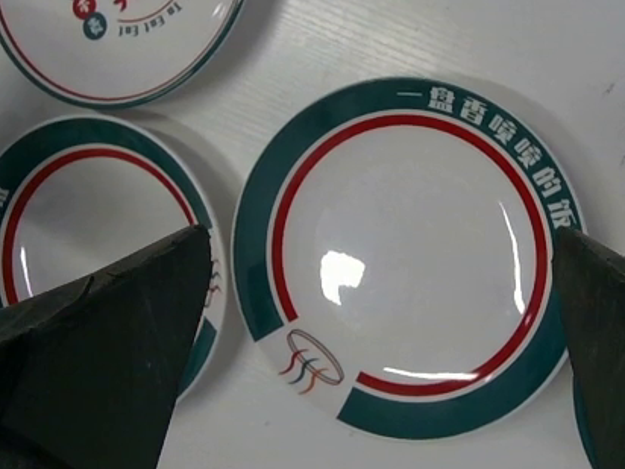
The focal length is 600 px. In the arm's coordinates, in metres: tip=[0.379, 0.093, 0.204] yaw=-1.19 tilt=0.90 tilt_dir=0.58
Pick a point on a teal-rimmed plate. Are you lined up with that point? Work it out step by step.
Teal-rimmed plate: pixel (87, 188)
Where the gripper would land if it went straight down: (476, 202)
Gap right in the image: about -0.258 m
Gap up in the image: about 0.003 m
Image right, in the arm's axes = (cos(yaw), sin(yaw)) = (cos(-1.19), sin(-1.19)) = (0.372, -0.928)
Image up, in the arm's axes = (-sin(yaw), cos(yaw)) = (0.928, 0.372)
Move = gap right * image right + gap up * image up = -0.258 * (0.372, -0.928) + 0.003 * (0.928, 0.372) = (-0.093, 0.241) m
Target = tip + move = (0.379, 0.093) + (-0.093, 0.241) = (0.286, 0.334) m
Length of the move = sqrt((-0.093)^2 + 0.241^2) = 0.258 m
Lined up (within 0.02 m)? 0.258 >= 0.02, so no
